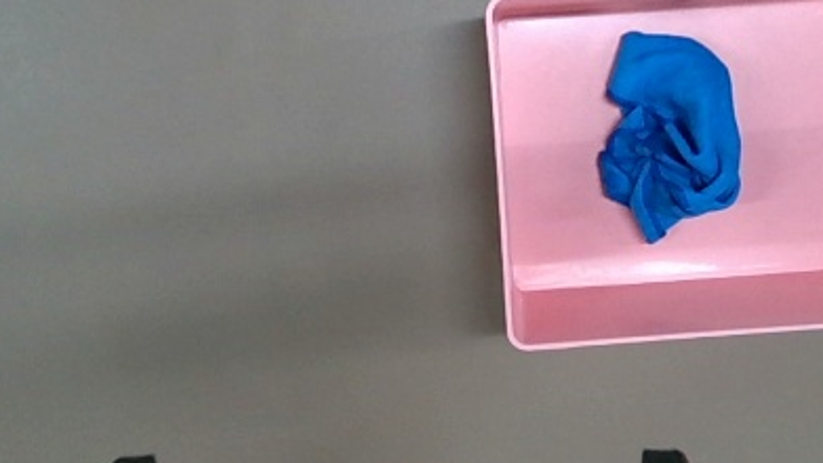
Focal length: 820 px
depth at the blue cloth at (672, 152) - 60 cm.
the blue cloth at (672, 152) len - 14 cm.
the blue cloth at (672, 152) width, estimated - 9 cm.
